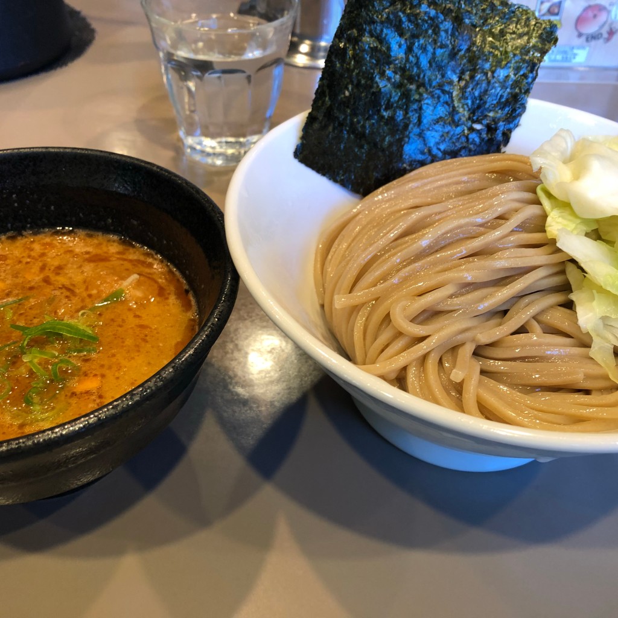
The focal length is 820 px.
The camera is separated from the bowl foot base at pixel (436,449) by 35.6cm.
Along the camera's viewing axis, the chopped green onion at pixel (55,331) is 34.6cm out.
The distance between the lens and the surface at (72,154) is 37.5cm.
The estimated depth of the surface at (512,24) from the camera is 39.4cm.
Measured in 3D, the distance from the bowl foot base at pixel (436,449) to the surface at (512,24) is 20.6cm.
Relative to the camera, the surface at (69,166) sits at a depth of 37.9cm.
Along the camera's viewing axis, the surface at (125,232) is 40.0cm out.
